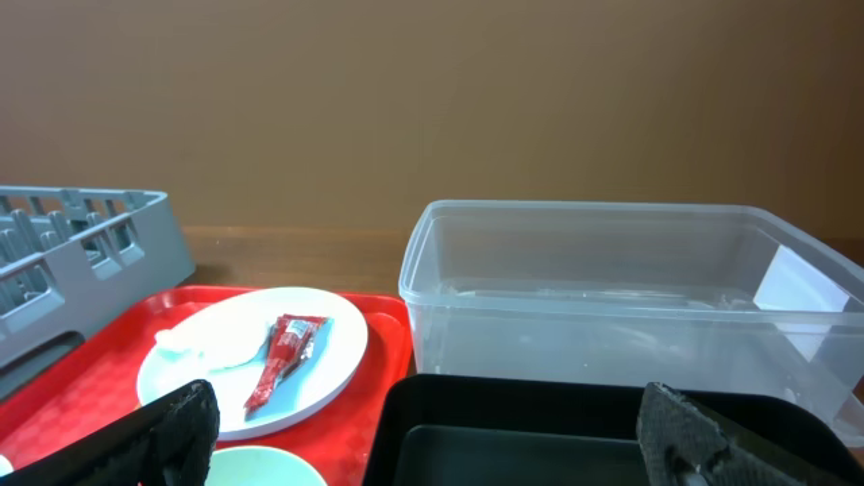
The gripper lines up with the plate located at [313, 385] by moving to the left.
Comparing the red wrapper and the black tray located at [473, 431], the object at the greater distance from the gripper's fingertips is the red wrapper.
